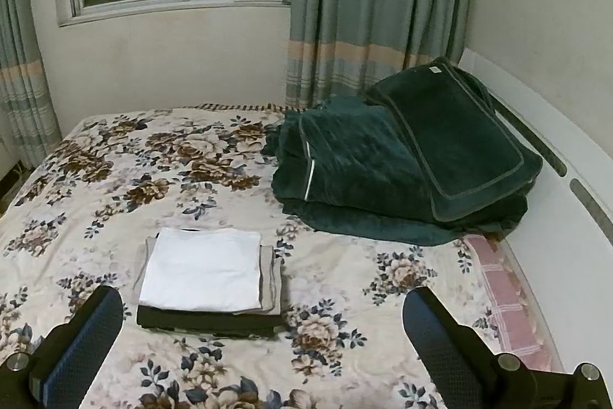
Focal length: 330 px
Tell me if the small white garment at column 196, row 270 would slide into a 23 inches opening without touching the sides. yes
Pick the farther one: the small white garment at column 196, row 270 or the dark green cloth at column 418, row 162. the dark green cloth
